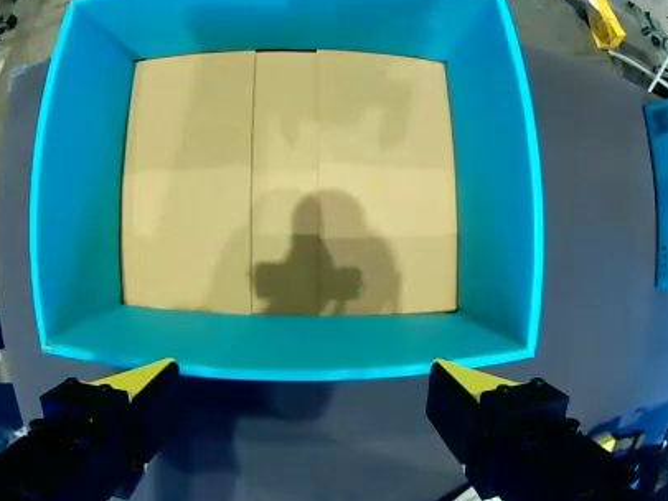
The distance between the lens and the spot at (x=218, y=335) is 265 millimeters.
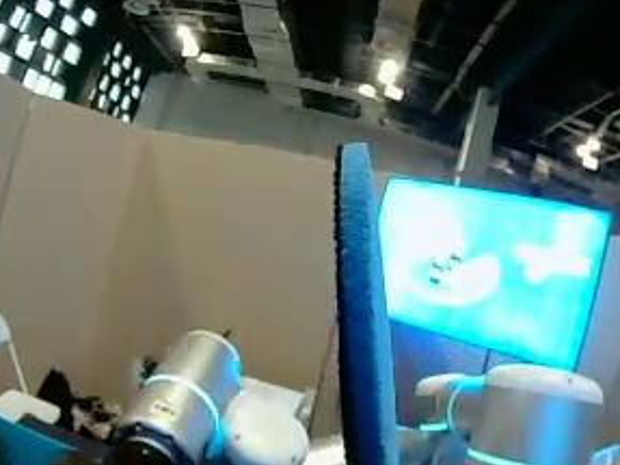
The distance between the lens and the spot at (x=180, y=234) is 2635 millimeters.
